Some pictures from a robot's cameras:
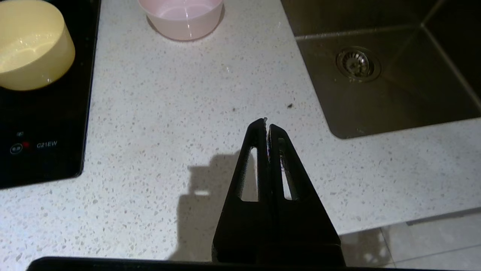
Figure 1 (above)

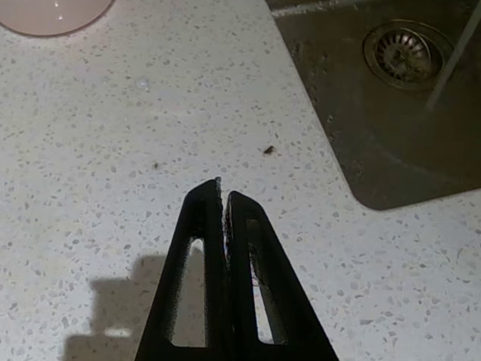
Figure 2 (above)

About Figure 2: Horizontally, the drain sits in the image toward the right.
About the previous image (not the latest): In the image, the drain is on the right.
